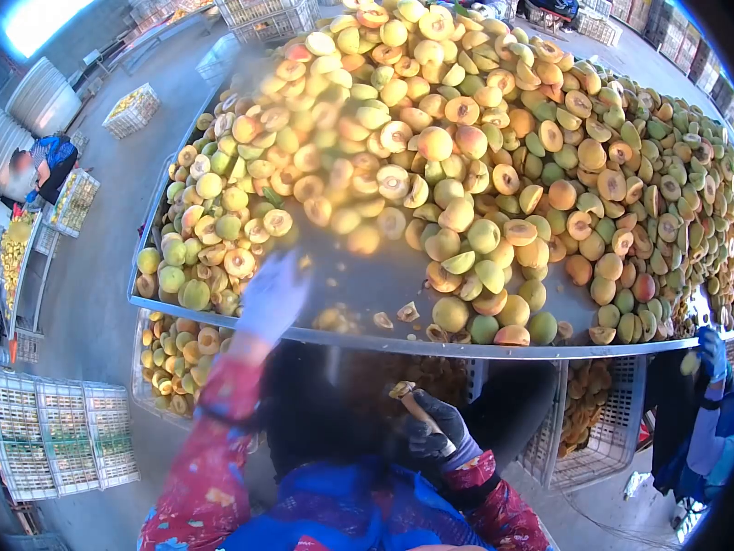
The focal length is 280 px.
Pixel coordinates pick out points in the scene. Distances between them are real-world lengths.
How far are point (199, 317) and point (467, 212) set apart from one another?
551 millimetres

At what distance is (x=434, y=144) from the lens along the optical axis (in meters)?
0.439

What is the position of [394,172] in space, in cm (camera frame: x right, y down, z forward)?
(5.2, -18.3, 48.0)

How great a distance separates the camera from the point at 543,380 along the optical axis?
0.425 metres

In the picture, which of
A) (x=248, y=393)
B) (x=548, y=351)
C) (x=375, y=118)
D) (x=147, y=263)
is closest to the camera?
(x=248, y=393)

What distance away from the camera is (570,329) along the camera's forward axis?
1.394 ft

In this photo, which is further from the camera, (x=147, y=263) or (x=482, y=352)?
(x=147, y=263)

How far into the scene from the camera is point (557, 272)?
0.485 meters

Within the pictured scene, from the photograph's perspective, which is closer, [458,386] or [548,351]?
[548,351]

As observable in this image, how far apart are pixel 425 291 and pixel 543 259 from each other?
23.4 centimetres

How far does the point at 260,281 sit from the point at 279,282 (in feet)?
0.098

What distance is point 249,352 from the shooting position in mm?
324

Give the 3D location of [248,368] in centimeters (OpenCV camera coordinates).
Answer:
(-14.9, 11.8, 32.1)

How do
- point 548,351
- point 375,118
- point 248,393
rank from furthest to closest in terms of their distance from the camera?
point 375,118, point 548,351, point 248,393

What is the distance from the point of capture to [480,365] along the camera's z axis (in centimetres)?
55.8

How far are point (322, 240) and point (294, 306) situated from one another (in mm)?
241

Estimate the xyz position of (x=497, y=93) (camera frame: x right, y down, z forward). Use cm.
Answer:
(26.4, -35.8, 42.8)

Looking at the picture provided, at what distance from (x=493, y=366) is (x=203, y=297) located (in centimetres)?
60.9

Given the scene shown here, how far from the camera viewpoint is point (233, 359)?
318 mm

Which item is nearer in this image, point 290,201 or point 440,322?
point 440,322

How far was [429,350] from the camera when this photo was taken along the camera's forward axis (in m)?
0.422

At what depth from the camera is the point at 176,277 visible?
1.662ft

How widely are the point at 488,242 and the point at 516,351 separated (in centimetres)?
18.6
